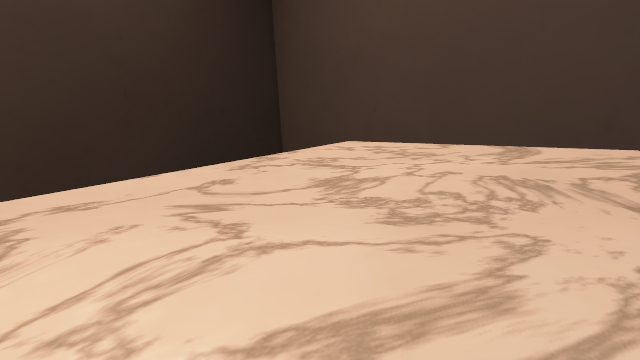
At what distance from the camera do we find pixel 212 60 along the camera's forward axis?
2.295 m

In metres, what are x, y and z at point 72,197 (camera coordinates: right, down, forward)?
(-0.308, 0.022, 0.476)

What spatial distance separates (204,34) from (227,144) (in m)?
0.660

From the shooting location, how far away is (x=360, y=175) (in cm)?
51.4

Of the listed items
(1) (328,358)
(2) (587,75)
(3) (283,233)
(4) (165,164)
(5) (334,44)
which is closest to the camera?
(1) (328,358)

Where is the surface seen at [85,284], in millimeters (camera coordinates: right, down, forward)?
(-140, 62, 228)

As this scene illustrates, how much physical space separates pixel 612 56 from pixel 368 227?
1632 millimetres

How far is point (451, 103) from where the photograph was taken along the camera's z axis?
1881 mm

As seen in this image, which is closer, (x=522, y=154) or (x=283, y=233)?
(x=283, y=233)

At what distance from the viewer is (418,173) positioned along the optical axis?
1.660ft

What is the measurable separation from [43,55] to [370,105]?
159.8cm

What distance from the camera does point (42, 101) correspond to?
1.697m

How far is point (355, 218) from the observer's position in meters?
0.327

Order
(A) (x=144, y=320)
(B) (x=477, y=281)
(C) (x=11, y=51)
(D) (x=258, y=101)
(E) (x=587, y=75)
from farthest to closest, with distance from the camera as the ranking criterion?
(D) (x=258, y=101), (C) (x=11, y=51), (E) (x=587, y=75), (B) (x=477, y=281), (A) (x=144, y=320)

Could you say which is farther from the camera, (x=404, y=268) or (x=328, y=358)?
(x=404, y=268)

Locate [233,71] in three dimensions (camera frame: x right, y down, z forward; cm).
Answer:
(-54.5, -68.4, 241.0)

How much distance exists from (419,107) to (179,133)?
1.340 m

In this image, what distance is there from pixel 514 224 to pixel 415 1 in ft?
6.214

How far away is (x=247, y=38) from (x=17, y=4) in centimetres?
118.9

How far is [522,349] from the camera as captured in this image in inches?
5.87

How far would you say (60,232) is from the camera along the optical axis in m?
0.334

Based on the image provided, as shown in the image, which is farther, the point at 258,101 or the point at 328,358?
the point at 258,101

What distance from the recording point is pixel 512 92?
1689mm
